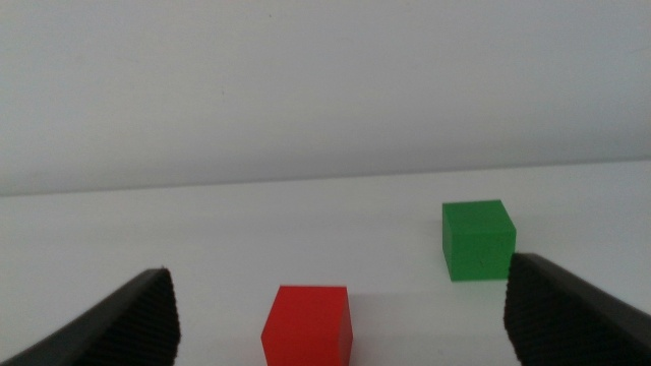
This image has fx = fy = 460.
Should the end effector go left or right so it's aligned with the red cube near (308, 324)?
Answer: left
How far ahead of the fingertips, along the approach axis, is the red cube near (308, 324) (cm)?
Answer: 13
